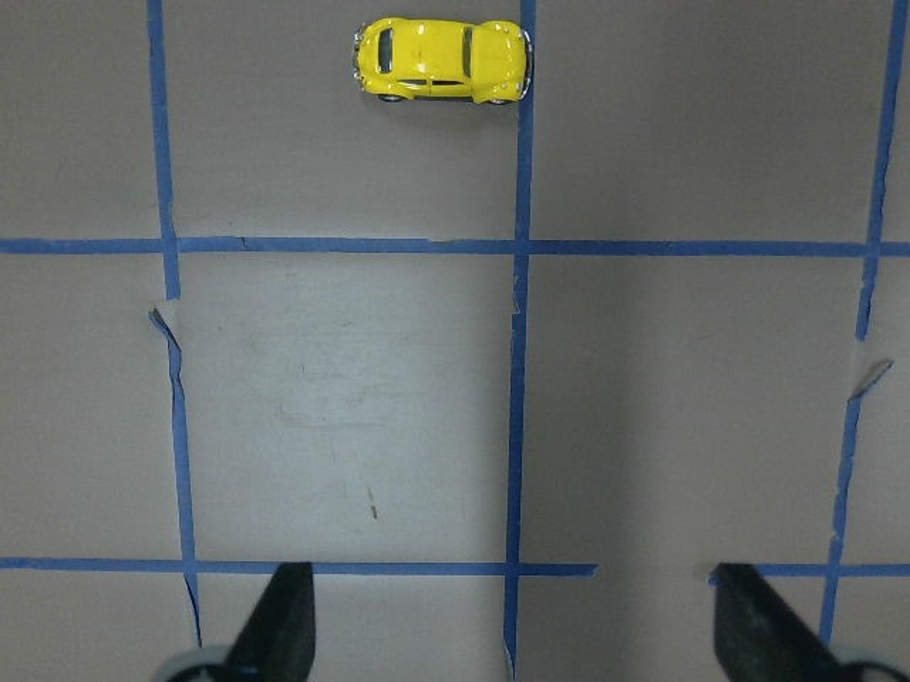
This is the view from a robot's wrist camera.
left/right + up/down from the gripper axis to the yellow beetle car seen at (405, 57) Left 4.7 centimetres and up 20.3 centimetres
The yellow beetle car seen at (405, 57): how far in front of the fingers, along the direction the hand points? 26.5 centimetres
